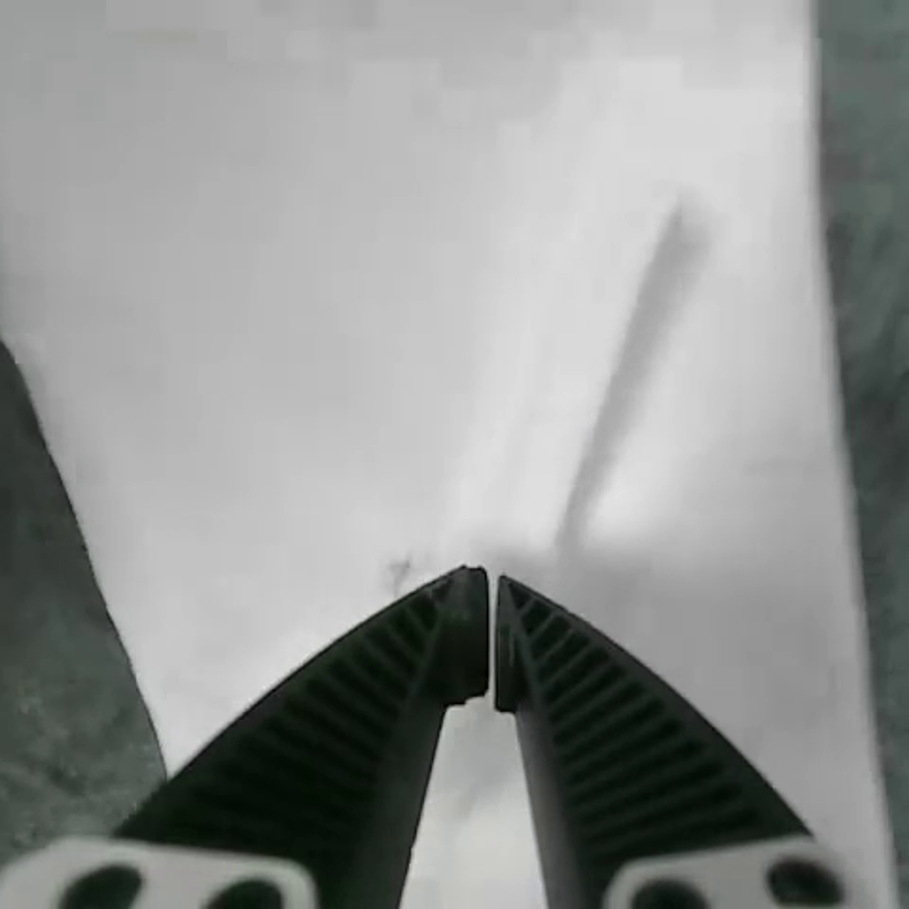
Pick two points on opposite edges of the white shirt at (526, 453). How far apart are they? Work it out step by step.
Actual size ≈ 13.7 cm
Edges: (53, 453), (843, 453)
Size in pixels = 843 - 53 = 790 px
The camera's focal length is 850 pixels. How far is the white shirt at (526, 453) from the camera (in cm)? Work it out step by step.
Distance from the camera = focal length * actual size / size in pixels = 850 * 13.7 / 790 = 14.7 cm
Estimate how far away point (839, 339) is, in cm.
15.2
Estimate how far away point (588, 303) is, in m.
0.144
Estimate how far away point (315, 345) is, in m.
0.139
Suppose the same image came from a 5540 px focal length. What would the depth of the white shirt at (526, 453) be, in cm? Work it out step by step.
Distance from the camera = focal length * actual size / size in pixels = 5540 * 13.7 / 790 = 96.1 cm
